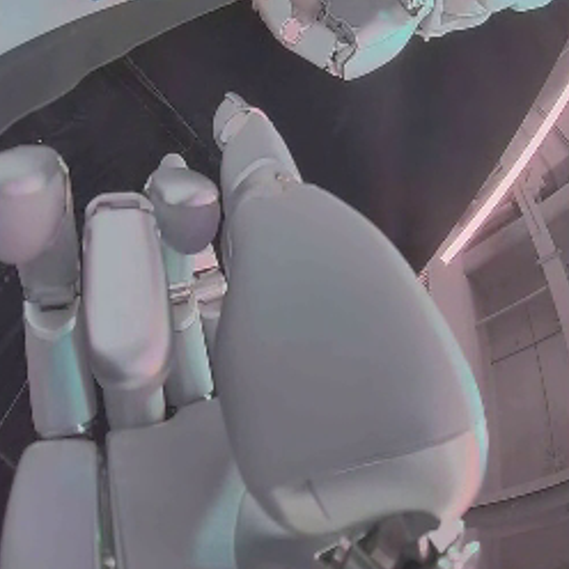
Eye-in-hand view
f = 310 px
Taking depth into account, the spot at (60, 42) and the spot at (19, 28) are 5.8 centimetres apart.
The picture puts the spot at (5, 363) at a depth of 50.1 centimetres.
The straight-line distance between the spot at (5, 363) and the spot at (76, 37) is 61.1 centimetres.
